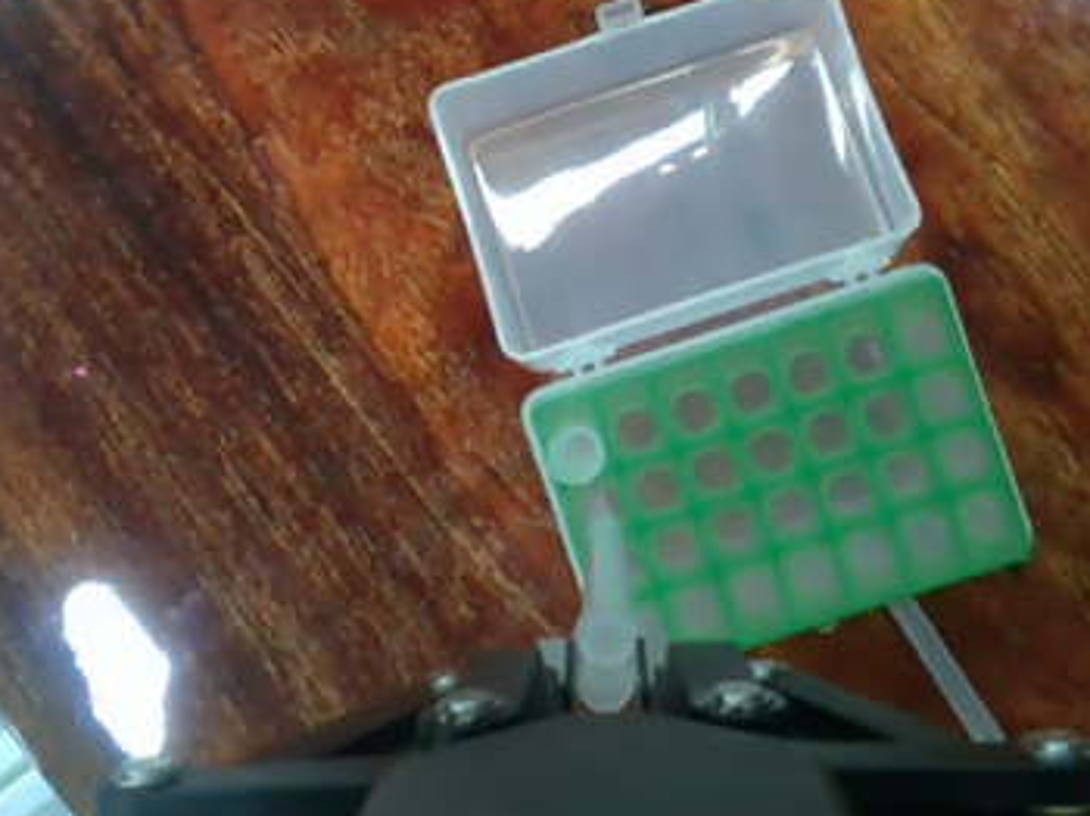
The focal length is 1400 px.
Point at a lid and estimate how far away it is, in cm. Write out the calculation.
Location: (671, 160)
Edge pixels: (469, 228), (871, 95)
Size in pixels = √((871 - 469)² + (228 - 95)²) = 423 px
Actual size ≈ 14.8 cm
Distance from the camera = focal length · actual size / size in pixels = 1400 · 14.8 / 423 = 49.0 cm
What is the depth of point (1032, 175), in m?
0.523
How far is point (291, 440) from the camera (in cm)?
52.4
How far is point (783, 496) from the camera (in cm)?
39.0
